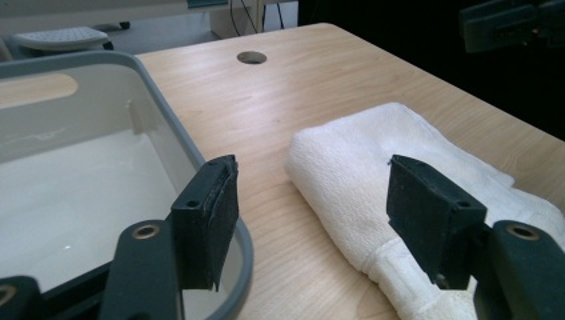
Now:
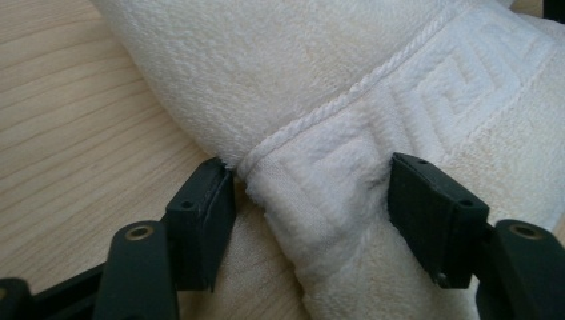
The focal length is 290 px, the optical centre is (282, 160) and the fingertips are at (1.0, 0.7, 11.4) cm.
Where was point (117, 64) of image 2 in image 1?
[297, 208]
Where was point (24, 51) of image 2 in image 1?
[258, 201]
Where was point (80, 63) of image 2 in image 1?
[281, 207]
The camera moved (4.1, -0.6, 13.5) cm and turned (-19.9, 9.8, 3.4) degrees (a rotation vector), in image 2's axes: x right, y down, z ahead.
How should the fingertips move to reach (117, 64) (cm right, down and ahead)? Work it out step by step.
In image 1: (297, 208)
Lens distortion: small
With the camera's turn undone = (297, 208) rotated by (19.9, -9.8, -3.4) degrees = (247, 107)
Disparity in x = 247 − 117 = 130 px
Pixels from centre = 247 − 282 = -35 px
Depth = (focal length × move right − pixels from centre × move ahead) ÷ disparity = (290 × 4.1 − (-35) × 13.5) ÷ 130 = (1189 − (-472.5)) ÷ 130 = 1661.5 ÷ 130 = 12.8 cm
Right of the camera = (x − centre x) × depth ÷ focal length = (117 − 282) × 12.8 ÷ 290 = -7.3 cm
Down from the camera = (y − centre y) × depth ÷ focal length = (64 − 160) × 12.8 ÷ 290 = -4.2 cm
From the fingertips = (right, down, depth) − fingertips = (-7.3, -4.2, 12.8) − (1.0, 0.7, 11.4) = (-8.3, -4.9, 1.4) cm
Is that point where the fingertips would close? no
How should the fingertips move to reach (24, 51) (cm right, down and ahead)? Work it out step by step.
In image 1: (258, 201)
Lens distortion: small
With the camera's turn undone = (258, 201) rotated by (19.9, -9.8, -3.4) degrees = (205, 102)
Disparity in x = 205 − 24 = 181 px
Pixels from centre = 205 − 282 = -77 px
Depth = (focal length × move right − pixels from centre × move ahead) ÷ disparity = (290 × 4.1 − (-77) × 13.5) ÷ 181 = (1189 − (-1039.5)) ÷ 181 = 2228.5 ÷ 181 = 12.3 cm
Right of the camera = (x − centre x) × depth ÷ focal length = (24 − 282) × 12.3 ÷ 290 = -10.9 cm
Down from the camera = (y − centre y) × depth ÷ focal length = (51 − 160) × 12.3 ÷ 290 = -4.6 cm
From the fingertips = (right, down, depth) − fingertips = (-10.9, -4.6, 12.3) − (1.0, 0.7, 11.4) = (-11.9, -5.3, 0.9) cm
Is that point where the fingertips would close? no
